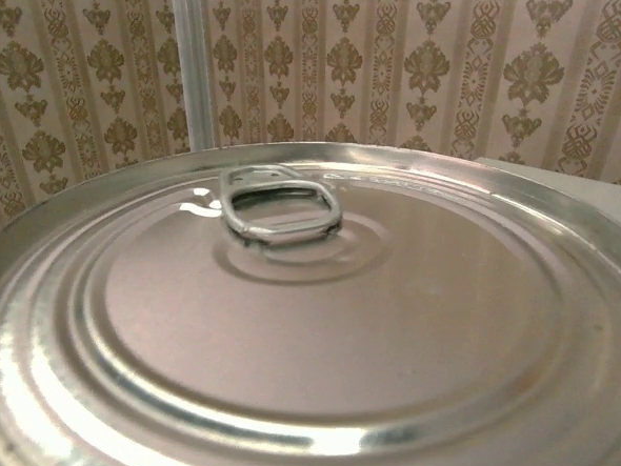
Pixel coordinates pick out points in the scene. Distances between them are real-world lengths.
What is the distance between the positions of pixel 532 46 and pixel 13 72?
0.746 meters

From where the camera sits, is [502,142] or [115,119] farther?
[115,119]

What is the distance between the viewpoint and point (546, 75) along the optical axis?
50.8 cm

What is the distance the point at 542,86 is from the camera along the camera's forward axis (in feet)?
1.691

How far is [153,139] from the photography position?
0.851m

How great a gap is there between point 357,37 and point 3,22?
53.1cm

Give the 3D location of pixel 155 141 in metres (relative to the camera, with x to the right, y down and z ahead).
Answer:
(-0.327, -0.192, 0.857)

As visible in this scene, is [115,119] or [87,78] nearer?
[87,78]

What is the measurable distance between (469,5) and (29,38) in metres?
0.653

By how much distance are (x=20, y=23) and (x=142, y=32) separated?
206mm

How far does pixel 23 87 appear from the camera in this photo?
0.643 m

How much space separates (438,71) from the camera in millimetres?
586

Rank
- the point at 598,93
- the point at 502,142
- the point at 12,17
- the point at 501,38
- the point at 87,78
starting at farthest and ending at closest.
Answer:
the point at 87,78 → the point at 12,17 → the point at 502,142 → the point at 501,38 → the point at 598,93

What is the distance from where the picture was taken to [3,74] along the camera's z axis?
618 mm

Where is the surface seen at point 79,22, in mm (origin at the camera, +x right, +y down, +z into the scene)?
(-388, -353, 679)

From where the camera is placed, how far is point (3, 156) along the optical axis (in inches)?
25.49

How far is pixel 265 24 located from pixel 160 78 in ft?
0.812

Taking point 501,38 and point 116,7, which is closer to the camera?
point 501,38

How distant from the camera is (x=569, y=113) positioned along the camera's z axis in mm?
508

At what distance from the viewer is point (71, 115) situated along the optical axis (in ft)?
2.332

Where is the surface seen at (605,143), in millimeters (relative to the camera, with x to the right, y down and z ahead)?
(357, -108, 497)

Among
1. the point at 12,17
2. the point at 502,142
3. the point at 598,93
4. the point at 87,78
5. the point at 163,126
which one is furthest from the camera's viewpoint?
the point at 163,126

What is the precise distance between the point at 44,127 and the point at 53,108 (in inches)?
1.39
